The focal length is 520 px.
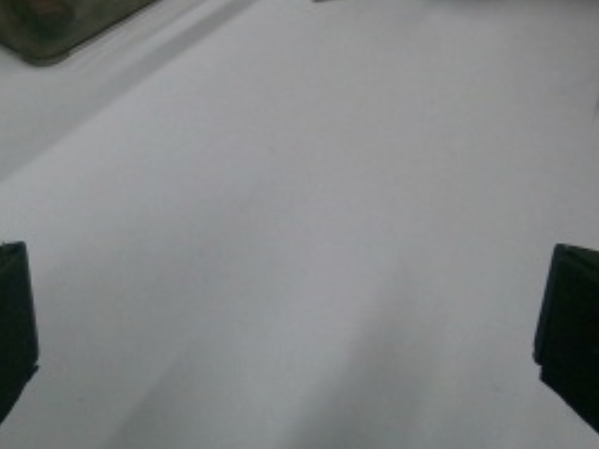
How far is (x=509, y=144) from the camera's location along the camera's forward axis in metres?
0.219

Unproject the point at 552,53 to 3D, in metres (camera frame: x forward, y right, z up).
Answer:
(0.270, 0.123, 0.084)

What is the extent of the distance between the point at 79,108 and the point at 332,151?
96 millimetres

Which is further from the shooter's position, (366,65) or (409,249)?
(366,65)

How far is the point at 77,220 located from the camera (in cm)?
15.5

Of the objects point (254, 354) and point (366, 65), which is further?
point (366, 65)

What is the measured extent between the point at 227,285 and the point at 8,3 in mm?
126

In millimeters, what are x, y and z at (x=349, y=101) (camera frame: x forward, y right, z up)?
(217, 20, 51)

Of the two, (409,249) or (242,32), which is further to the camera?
(242,32)

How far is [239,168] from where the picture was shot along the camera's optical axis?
18.2 cm

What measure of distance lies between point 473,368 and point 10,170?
155mm

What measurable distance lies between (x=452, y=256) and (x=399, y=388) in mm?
52

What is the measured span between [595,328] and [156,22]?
0.210 m

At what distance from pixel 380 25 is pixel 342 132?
86 millimetres

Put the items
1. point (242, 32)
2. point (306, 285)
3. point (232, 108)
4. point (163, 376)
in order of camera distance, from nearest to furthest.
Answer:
point (163, 376) → point (306, 285) → point (232, 108) → point (242, 32)

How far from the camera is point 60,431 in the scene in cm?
11.8

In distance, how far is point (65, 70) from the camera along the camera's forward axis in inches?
7.69

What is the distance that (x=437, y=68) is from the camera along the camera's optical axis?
24.5cm

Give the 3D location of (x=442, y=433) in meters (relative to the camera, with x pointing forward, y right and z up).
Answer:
(0.139, 0.037, -0.054)

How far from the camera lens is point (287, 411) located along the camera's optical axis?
0.437 feet

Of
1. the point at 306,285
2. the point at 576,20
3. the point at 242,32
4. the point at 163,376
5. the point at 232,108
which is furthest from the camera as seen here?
the point at 576,20

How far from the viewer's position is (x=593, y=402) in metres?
0.079

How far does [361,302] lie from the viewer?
0.158 metres
